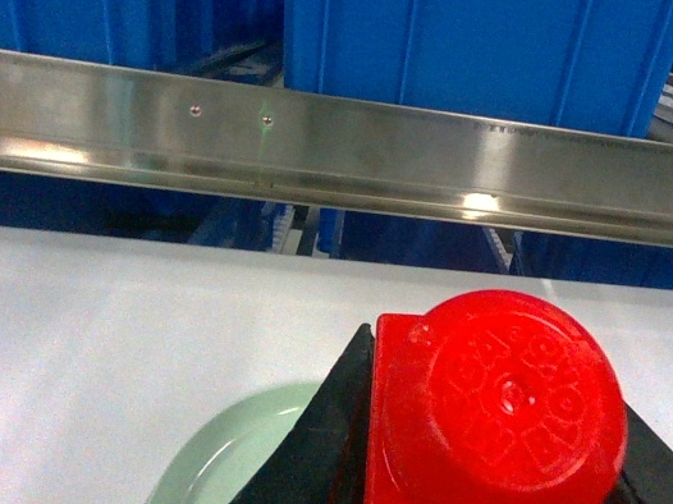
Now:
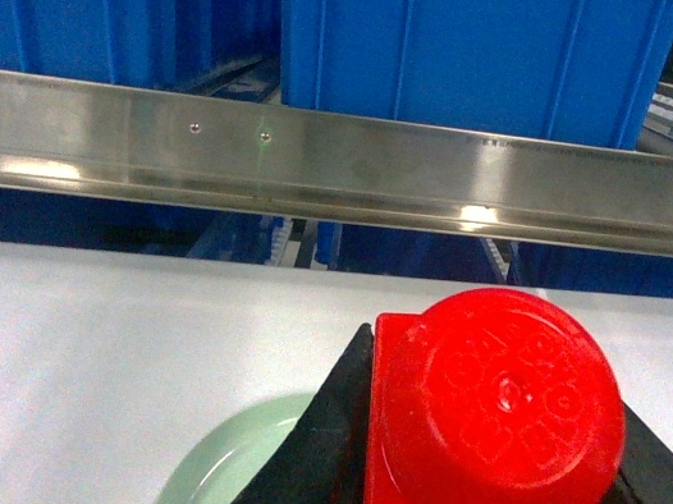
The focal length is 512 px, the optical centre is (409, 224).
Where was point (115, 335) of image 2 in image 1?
[115, 322]
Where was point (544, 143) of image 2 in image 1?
[553, 131]
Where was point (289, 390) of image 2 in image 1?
[291, 379]
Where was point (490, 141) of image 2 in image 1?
[498, 127]
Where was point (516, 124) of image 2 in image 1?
[524, 110]
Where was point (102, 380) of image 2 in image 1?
[101, 367]
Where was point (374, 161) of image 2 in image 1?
[378, 147]
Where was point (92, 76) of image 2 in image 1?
[90, 57]
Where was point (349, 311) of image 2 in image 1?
[351, 300]
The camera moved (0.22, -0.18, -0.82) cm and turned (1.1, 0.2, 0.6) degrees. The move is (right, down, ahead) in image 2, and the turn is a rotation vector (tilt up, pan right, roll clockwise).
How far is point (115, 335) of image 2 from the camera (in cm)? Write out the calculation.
Same point in image 1: (115, 322)
Lens distortion: small
Corrected for the turn = (115, 322) rotated by (-1.1, -0.2, -0.6) degrees = (113, 336)
Disparity in x = 113 - 115 = -2 px, too small to triangulate
Depth: about 41.8 cm
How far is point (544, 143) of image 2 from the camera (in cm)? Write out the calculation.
Same point in image 1: (553, 131)
Lens distortion: small
Corrected for the turn = (553, 131) rotated by (-1.1, -0.2, -0.6) degrees = (550, 140)
Disparity in x = 550 - 544 = 6 px, too small to triangulate
Depth: about 43.6 cm
